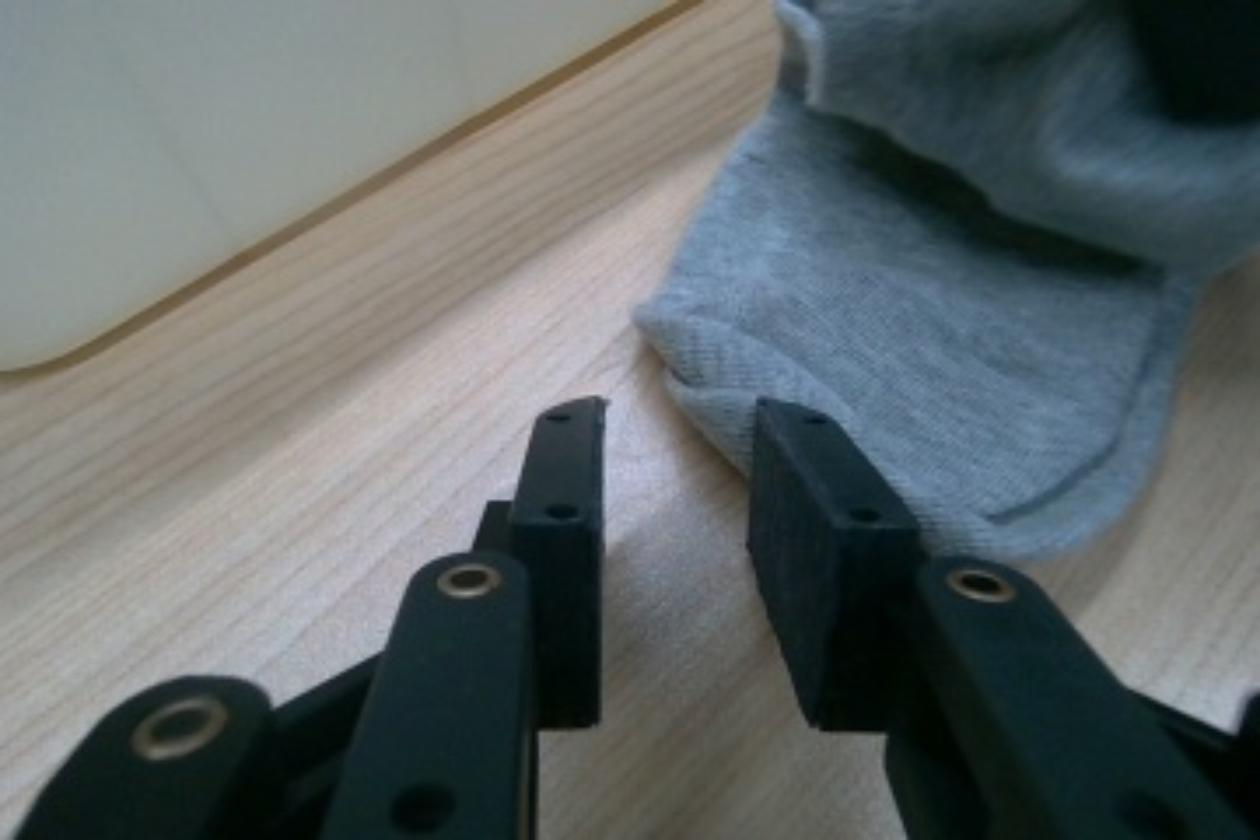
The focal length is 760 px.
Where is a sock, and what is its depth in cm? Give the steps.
Pixel: (876, 299)
Opposite edges: (736, 151), (1176, 359)
Span in pixels = sqrt((1176 - 736)^2 + (359 - 151)^2) = 487 px
Physical span: about 8.1 cm
Depth = focal length * physical span / span in pixels = 760 * 8.1 / 487 = 12.6 cm
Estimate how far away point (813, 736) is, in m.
0.099
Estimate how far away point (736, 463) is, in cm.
11.1
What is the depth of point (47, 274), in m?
0.124
